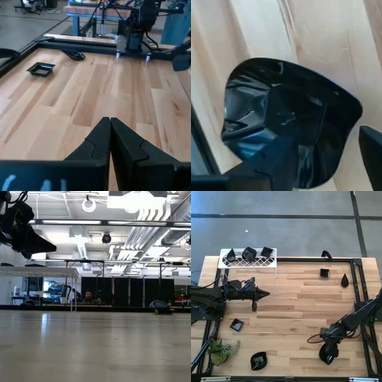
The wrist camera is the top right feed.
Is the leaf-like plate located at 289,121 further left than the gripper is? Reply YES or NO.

YES

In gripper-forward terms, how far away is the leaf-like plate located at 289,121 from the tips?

0.7 centimeters

